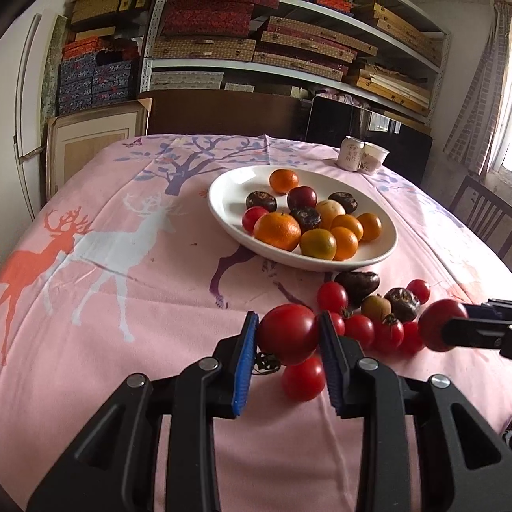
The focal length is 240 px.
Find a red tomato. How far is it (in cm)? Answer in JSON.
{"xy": [286, 338], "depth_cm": 10.5}
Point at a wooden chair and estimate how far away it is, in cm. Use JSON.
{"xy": [487, 214], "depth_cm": 77.5}
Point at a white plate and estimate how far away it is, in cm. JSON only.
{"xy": [228, 189], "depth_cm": 32.5}
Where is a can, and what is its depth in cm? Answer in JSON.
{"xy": [349, 153], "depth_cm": 59.9}
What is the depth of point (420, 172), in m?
1.513
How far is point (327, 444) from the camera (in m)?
0.121
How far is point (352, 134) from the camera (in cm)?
125.9
